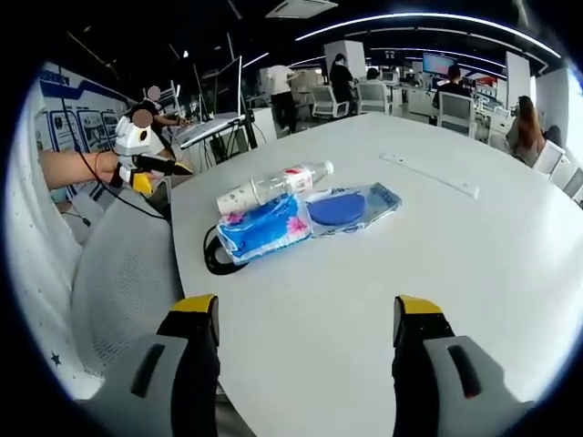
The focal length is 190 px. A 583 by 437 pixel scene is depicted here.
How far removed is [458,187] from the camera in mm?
350

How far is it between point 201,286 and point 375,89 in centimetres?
312.0

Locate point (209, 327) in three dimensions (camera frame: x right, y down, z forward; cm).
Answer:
(-4.5, 5.7, 7.4)

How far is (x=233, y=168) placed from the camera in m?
0.613

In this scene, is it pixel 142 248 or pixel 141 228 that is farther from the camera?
pixel 141 228

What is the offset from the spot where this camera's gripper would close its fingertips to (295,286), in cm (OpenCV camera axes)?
(-2.0, 4.5, 11.7)

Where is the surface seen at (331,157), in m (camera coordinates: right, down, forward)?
(0.087, -0.160, 0.551)

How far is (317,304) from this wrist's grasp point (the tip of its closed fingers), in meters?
0.110

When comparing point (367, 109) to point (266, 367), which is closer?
point (266, 367)

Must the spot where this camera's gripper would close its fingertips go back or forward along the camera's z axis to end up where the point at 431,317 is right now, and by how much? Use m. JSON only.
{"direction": "back", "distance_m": 0.059}

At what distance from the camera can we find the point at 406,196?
35.7 cm

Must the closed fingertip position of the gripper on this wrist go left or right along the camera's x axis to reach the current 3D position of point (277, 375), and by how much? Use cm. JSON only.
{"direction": "left", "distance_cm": 3.8}

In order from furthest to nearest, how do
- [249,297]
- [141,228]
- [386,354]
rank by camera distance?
[141,228]
[249,297]
[386,354]

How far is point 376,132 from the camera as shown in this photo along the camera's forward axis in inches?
27.89

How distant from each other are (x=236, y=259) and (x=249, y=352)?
0.133 metres

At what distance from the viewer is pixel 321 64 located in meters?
4.444

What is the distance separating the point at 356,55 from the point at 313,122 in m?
2.709

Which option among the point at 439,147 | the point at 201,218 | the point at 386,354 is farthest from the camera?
the point at 439,147

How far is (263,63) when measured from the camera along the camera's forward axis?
412.9 cm

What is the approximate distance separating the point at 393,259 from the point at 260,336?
210 millimetres

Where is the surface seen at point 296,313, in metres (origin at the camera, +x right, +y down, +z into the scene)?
(-0.006, 0.125, 0.213)

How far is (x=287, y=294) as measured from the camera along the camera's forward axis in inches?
9.32

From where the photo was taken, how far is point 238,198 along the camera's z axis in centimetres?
35.2

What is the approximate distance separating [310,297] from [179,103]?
5.313 m

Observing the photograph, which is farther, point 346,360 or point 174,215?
point 174,215

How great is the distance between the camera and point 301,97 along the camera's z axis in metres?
4.296

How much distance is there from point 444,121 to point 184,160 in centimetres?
301.2
